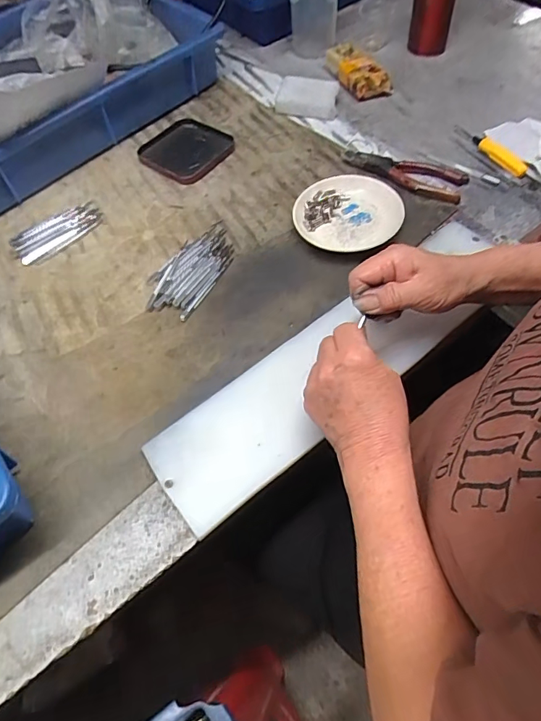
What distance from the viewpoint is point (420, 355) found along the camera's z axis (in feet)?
1.389

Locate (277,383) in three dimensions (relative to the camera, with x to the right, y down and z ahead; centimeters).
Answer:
(0.6, 2.1, 41.6)

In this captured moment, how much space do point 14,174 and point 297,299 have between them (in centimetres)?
37.5

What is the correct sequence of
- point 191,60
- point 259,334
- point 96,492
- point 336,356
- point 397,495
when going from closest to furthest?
point 397,495 → point 336,356 → point 96,492 → point 259,334 → point 191,60

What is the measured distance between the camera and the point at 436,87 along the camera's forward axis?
0.615 metres

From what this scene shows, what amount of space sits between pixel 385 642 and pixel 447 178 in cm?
47.6

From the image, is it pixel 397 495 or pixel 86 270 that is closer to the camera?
pixel 397 495

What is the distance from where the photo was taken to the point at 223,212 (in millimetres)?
546

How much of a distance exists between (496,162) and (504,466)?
0.423 meters

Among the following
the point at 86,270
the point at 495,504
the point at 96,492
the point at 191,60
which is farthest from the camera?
the point at 191,60

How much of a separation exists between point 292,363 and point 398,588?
0.682 feet

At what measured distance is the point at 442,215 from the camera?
504mm

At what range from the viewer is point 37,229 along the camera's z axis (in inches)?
21.19

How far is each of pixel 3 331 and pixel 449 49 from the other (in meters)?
0.680

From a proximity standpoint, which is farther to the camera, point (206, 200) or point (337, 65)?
point (337, 65)

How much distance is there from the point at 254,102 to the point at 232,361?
0.403 m

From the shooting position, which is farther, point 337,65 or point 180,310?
point 337,65

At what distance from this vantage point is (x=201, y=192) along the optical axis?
565 mm

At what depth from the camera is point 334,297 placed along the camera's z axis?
464mm

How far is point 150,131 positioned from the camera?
2.097 feet

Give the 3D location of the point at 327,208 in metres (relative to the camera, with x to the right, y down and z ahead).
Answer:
(0.063, -0.170, 0.520)

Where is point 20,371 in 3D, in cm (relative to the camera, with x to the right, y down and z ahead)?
(-24.6, 1.1, 45.6)

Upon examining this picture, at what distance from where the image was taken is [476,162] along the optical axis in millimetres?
536
